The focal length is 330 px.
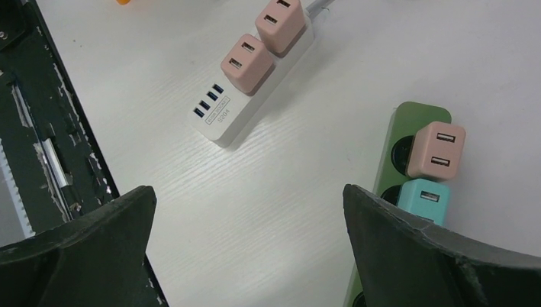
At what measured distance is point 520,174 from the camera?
0.301 meters

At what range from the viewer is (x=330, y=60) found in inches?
13.80

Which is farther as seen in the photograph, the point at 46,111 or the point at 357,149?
the point at 46,111

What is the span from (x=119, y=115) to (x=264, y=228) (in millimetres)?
221

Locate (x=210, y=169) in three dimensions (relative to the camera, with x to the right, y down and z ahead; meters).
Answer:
(-0.066, 0.018, 0.354)

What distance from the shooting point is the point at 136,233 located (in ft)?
0.404

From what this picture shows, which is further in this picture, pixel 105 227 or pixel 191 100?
pixel 191 100

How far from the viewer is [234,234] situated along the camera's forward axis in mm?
337

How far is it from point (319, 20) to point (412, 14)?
0.306ft

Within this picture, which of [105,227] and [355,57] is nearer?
[105,227]

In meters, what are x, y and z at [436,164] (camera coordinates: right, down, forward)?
(0.119, 0.008, 0.243)

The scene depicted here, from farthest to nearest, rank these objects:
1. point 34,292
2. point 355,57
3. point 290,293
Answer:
point 355,57 > point 290,293 > point 34,292

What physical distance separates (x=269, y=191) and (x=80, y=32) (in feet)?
1.090

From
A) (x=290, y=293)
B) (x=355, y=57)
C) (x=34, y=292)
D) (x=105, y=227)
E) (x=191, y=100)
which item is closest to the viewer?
(x=34, y=292)

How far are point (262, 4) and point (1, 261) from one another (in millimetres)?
372

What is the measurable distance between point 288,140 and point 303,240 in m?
0.102

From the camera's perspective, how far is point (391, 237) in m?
0.100

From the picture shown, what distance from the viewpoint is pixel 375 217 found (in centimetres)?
11.2

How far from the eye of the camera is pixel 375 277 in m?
0.113

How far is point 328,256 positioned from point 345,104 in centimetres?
15.1

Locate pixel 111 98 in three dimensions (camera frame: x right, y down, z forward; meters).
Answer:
(-0.197, -0.068, 0.394)

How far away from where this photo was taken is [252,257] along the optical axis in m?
0.330

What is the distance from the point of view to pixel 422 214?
0.780 ft
